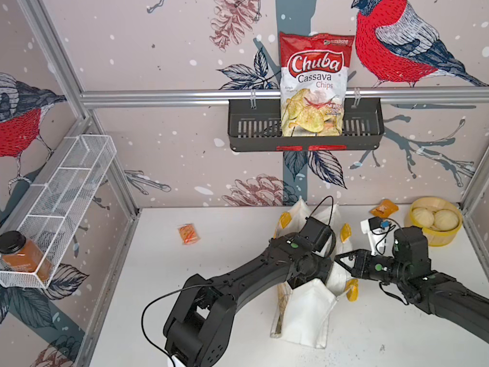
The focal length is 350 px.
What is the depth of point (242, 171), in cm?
118.0
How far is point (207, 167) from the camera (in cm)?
117.8
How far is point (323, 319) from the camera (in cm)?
80.1
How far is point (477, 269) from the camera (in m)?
1.076
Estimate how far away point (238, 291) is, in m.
0.563
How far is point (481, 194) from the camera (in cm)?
119.5
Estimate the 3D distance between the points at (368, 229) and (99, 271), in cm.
84.6
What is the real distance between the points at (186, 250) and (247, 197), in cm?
28.9
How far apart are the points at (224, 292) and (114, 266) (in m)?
0.746
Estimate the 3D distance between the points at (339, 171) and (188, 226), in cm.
54.3
